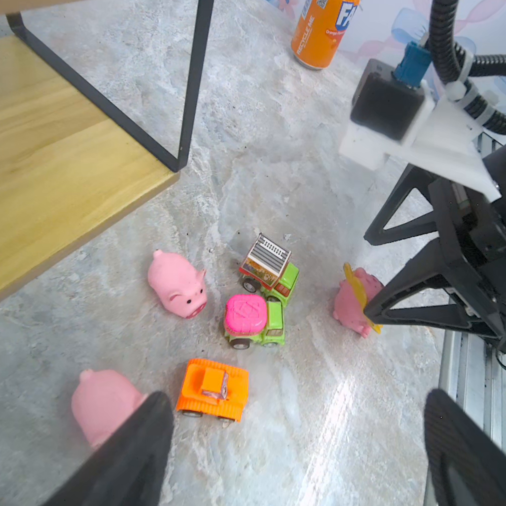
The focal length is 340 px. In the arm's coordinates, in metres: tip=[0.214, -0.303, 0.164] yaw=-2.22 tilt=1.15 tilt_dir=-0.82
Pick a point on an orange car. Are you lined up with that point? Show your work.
Orange car: pixel (214, 391)
Going straight down, the gripper lands at: (208, 456)
Error right in the image ≈ -0.006 m
Error up in the image ≈ 0.028 m
Image right, in the arm's axes = (cos(yaw), sin(yaw)) = (cos(-2.22), sin(-2.22)) = (-0.605, -0.797)
Image up, in the arm's axes = (-sin(yaw), cos(yaw)) = (0.797, -0.605)
Move = error right · image right + error up · image up = -0.006 · (-0.605, -0.797) + 0.028 · (0.797, -0.605) = (0.026, -0.012) m
Goal = tip + move = (0.214, -0.303) + (0.026, -0.012) = (0.240, -0.315) m
Length of the move = √(0.026² + (-0.012)²) = 0.029 m
Lined up (within 0.02 m)? 0.029 ≥ 0.02, so no
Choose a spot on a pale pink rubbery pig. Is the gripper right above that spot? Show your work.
Pale pink rubbery pig: pixel (174, 279)
Going straight down, the gripper lands at: (208, 456)
Error right in the image ≈ -0.042 m
Error up in the image ≈ 0.094 m
Image right, in the arm's axes = (cos(yaw), sin(yaw)) = (cos(-2.22), sin(-2.22)) = (-0.605, -0.797)
Image up, in the arm's axes = (-sin(yaw), cos(yaw)) = (0.797, -0.605)
Move = error right · image right + error up · image up = -0.042 · (-0.605, -0.797) + 0.094 · (0.797, -0.605) = (0.100, -0.023) m
Goal = tip + move = (0.214, -0.303) + (0.100, -0.023) = (0.314, -0.326) m
Length of the move = √(0.100² + (-0.023)²) = 0.103 m
Lined up (within 0.02 m)? 0.103 ≥ 0.02, so no
